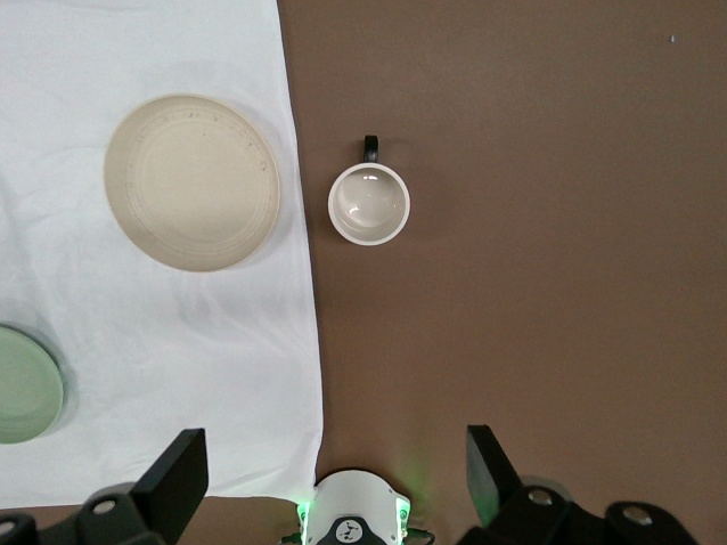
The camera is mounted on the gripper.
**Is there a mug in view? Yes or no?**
Yes

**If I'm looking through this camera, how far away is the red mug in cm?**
I can't find the red mug in this picture.

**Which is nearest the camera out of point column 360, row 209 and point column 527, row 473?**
Point column 360, row 209

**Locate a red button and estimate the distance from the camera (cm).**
I can't find the red button in this picture.

